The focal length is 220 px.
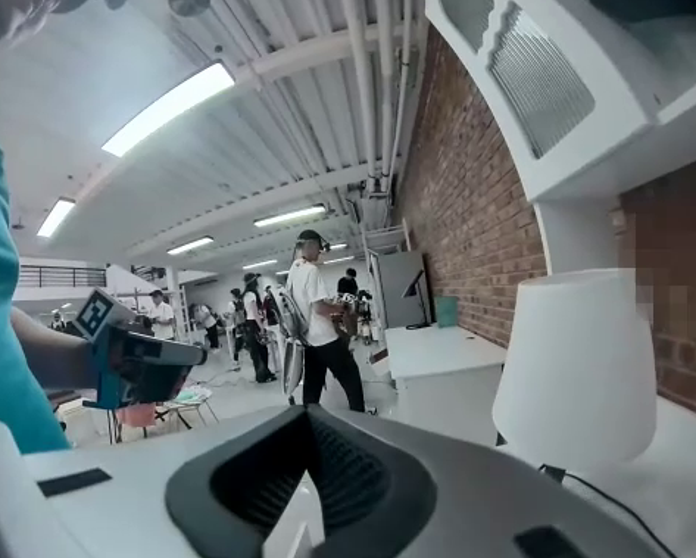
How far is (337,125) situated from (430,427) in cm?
273.6

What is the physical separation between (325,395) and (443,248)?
2018 millimetres

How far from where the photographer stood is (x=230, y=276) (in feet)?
14.62

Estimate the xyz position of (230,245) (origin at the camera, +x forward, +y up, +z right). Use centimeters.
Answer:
(427.9, 76.7, -246.4)

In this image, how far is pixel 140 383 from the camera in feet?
0.63

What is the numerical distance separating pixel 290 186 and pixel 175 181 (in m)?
1.64

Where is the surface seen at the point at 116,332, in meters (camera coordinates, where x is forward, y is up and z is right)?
(0.178, -0.060, -0.280)

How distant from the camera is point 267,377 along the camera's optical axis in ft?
9.71

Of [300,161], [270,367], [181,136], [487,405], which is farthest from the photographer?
[270,367]

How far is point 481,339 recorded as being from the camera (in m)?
1.30

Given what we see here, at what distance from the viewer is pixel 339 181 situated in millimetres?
3158

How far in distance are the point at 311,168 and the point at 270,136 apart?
884mm

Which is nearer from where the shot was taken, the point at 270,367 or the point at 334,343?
the point at 334,343

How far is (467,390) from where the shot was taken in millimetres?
930

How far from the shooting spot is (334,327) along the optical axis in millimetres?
1722

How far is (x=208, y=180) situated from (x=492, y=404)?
141.35 inches

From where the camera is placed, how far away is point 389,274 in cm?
248.6

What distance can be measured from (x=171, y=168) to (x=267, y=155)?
1.18 meters

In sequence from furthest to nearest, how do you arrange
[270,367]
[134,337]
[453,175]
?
[270,367]
[453,175]
[134,337]

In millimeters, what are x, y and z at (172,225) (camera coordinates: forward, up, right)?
(3403, 1104, -3269)

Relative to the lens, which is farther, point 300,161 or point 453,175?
point 300,161

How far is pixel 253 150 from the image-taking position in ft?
7.44

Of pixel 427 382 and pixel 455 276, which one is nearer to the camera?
pixel 427 382
